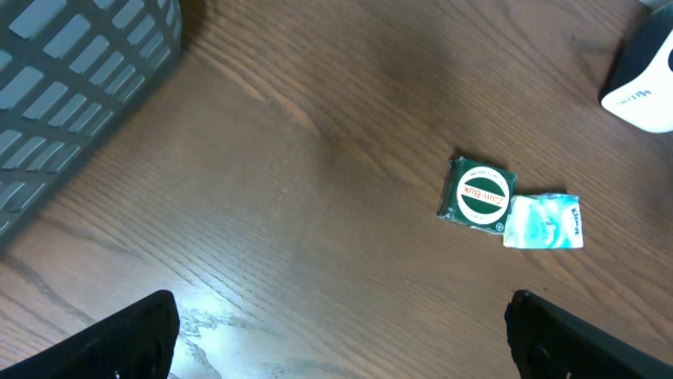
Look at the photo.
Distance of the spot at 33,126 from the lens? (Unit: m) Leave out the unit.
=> 0.204
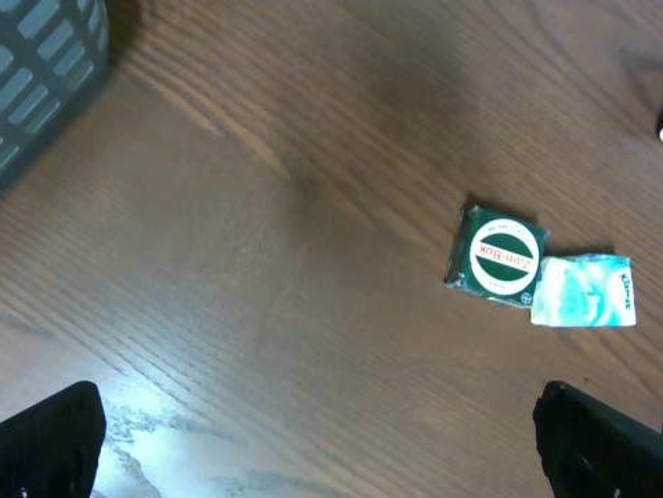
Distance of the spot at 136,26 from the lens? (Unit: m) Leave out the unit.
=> 0.329
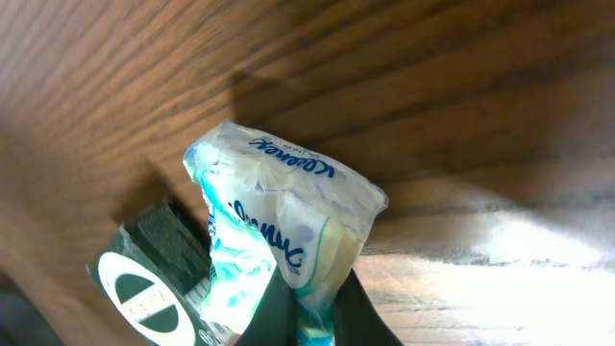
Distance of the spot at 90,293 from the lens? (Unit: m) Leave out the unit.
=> 0.241
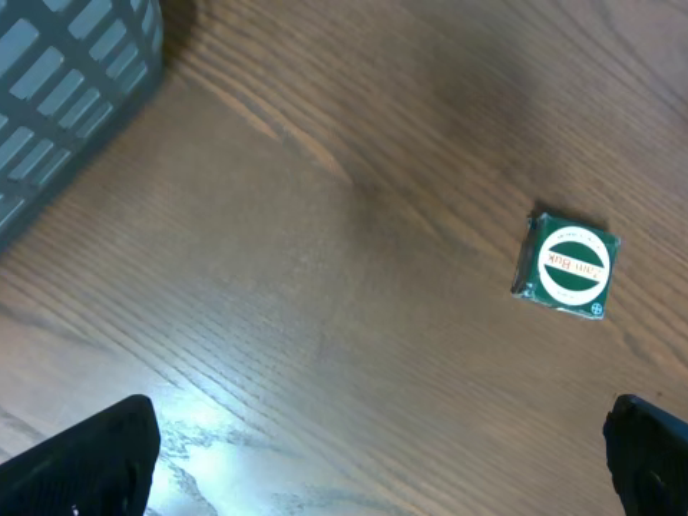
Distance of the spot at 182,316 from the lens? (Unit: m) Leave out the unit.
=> 0.325
